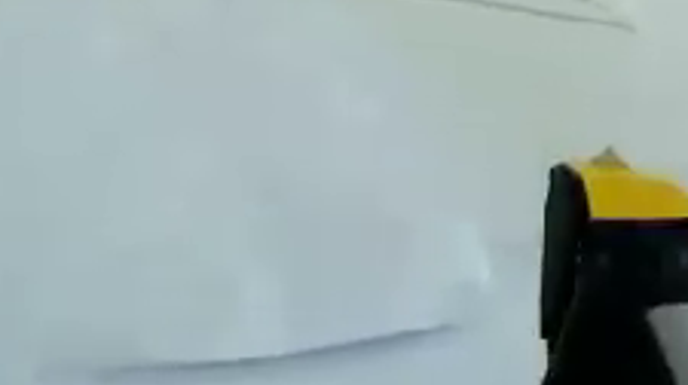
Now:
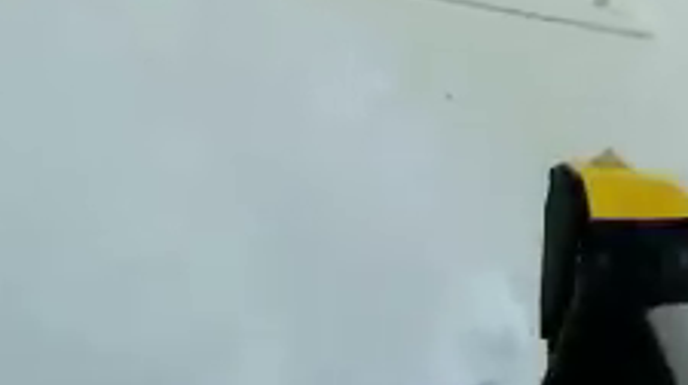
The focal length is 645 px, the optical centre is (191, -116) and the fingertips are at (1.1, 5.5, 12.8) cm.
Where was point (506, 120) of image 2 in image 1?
[505, 117]
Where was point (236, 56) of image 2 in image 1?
[245, 52]
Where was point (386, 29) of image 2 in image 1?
[385, 25]
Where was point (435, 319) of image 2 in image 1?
[418, 276]
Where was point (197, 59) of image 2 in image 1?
[209, 55]
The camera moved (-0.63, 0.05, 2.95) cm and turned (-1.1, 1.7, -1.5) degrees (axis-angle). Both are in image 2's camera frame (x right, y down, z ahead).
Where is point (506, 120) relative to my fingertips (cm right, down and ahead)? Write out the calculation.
Same point in image 1: (505, 117)
Lens distortion: too large to triangulate
Depth ≈ 24.4 cm
Right of the camera ≈ 13.8 cm
Down from the camera ≈ 10.3 cm
From the fingertips = (right, down, depth) - fingertips = (13.8, 10.3, 24.4) - (1.1, 5.5, 12.8) = (12.7, 4.8, 11.6) cm
Between the fingers? no
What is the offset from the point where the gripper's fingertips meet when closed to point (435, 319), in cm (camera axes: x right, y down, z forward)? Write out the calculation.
Same point in image 1: (418, 276)
Lens distortion: too large to triangulate
Depth ≈ 14.9 cm
Right of the camera ≈ 7.3 cm
Down from the camera ≈ 12.9 cm
From the fingertips = (right, down, depth) - fingertips = (7.3, 12.9, 14.9) - (1.1, 5.5, 12.8) = (6.2, 7.4, 2.1) cm
Between the fingers? no
